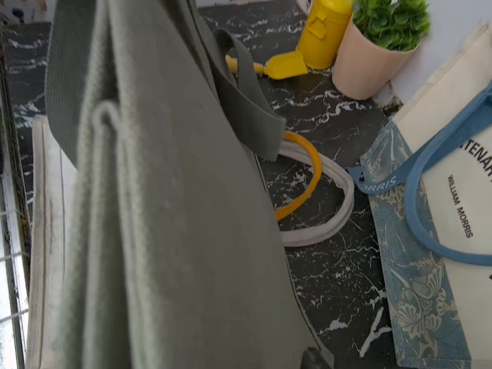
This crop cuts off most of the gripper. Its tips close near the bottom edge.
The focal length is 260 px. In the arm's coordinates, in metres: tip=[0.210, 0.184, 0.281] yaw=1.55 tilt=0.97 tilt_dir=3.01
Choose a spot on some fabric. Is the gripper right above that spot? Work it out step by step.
Fabric: pixel (154, 360)
Going straight down, the gripper lands at: (197, 363)
Error right in the picture ≈ -0.023 m
Error up in the picture ≈ 0.000 m
Picture right, in the arm's axes = (cos(yaw), sin(yaw)) = (cos(1.55), sin(1.55)) = (0.021, 1.000)
Picture up, in the arm's axes = (-sin(yaw), cos(yaw)) = (-1.000, 0.021)
Move = error right · picture right + error up · picture up = -0.023 · (0.021, 1.000) + 0.000 · (-1.000, 0.021) = (0.000, -0.023) m
New position = tip + move = (0.210, 0.184) + (0.000, -0.023) = (0.210, 0.161) m
Distance to move = √(0.000² + (-0.023)²) = 0.023 m
Lined up (within 0.02 m)? 0.023 ≥ 0.02, so no
